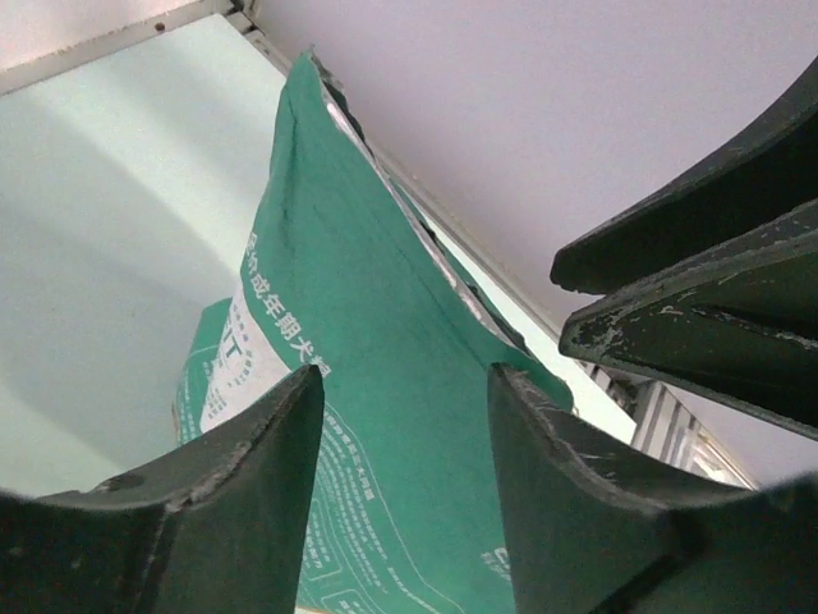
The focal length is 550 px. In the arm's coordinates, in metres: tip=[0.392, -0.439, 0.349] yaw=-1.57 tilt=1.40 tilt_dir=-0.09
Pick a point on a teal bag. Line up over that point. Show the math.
Teal bag: at (353, 303)
Where the gripper would land: (338, 417)
Error right in the picture ≈ -0.007 m, ignoring height (the point only appears right of the landing spot because of the viewpoint)
Error up in the picture ≈ 0.028 m
Picture right, in the arm's axes = (cos(yaw), sin(yaw)) = (cos(-1.57), sin(-1.57)) = (0.001, -1.000)
Picture up, in the arm's axes = (-sin(yaw), cos(yaw)) = (1.000, 0.001)
Move = error right × picture right + error up × picture up = -0.007 × (0.001, -1.000) + 0.028 × (1.000, 0.001) = (0.028, 0.007) m
New position = tip + move = (0.392, -0.439) + (0.028, 0.007) = (0.420, -0.432) m
Length of the move = √(0.028² + 0.007²) = 0.029 m
Lined up before the move (within 0.02 m)? 0.029 ≥ 0.02, so no
